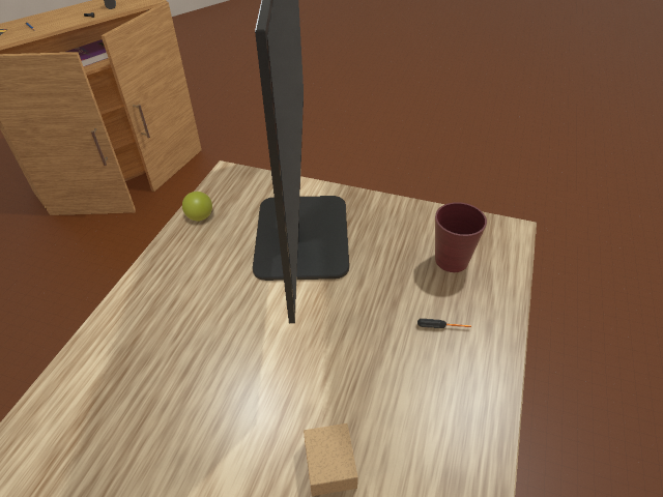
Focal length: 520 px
the box located at [330, 460] depth from viewpoint: 63.2 centimetres
the monitor located at [315, 210] vs the screwdriver located at [436, 323] farther: the monitor
distance from camera to the cup located at [453, 244]: 84.1 centimetres
sensor-to-point [315, 209] distance: 100.7 centimetres
point [554, 380] observed depth: 149.9 centimetres
point [210, 377] distance from lens: 75.6 centimetres
